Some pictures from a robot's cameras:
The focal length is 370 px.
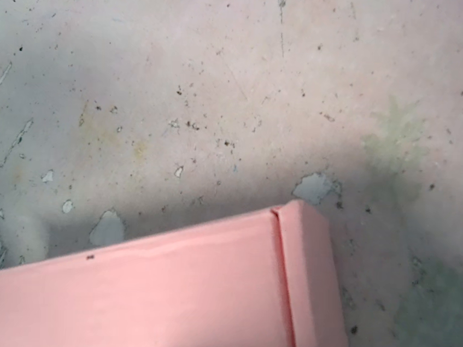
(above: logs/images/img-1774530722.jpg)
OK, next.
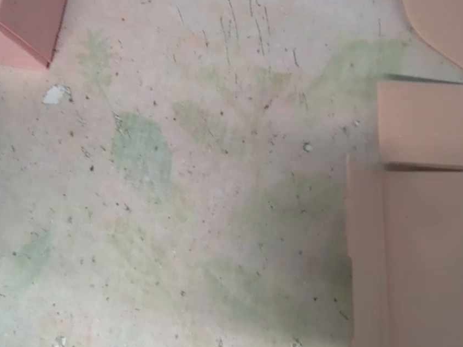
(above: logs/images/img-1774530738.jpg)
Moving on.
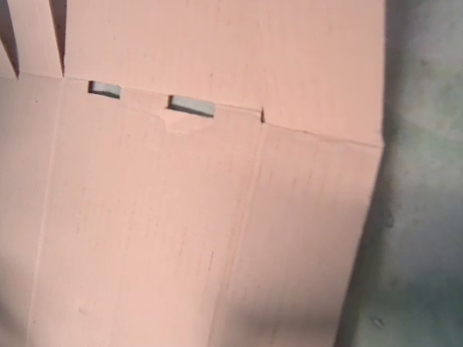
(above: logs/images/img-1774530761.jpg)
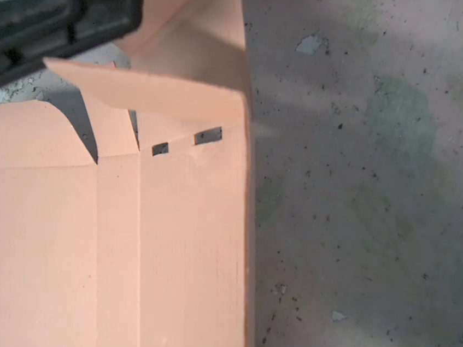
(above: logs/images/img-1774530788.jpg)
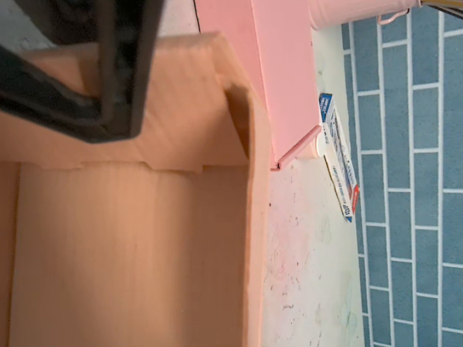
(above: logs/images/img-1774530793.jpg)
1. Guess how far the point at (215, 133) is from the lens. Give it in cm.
10.6 cm
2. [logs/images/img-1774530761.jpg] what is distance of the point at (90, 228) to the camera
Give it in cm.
15.2 cm
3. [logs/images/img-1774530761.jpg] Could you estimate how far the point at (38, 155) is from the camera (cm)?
17.4 cm
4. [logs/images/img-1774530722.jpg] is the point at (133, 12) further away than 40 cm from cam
Nope
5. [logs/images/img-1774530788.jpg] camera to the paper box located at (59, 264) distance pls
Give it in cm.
21.7 cm
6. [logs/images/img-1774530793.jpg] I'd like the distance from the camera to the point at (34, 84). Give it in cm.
7.7 cm
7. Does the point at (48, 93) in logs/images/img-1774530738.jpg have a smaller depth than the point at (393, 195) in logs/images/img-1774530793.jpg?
Yep
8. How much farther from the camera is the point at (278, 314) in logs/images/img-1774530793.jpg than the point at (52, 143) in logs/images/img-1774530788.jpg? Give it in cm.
13.8 cm
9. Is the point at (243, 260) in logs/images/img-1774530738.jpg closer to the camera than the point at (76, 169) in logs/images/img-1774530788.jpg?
Yep
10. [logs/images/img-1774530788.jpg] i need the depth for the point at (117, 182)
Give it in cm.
19.5 cm
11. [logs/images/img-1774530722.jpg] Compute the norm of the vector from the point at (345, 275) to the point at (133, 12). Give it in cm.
16.0 cm
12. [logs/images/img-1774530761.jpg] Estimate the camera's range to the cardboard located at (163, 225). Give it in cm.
12.9 cm
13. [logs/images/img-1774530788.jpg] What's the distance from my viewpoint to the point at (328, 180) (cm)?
19.4 cm
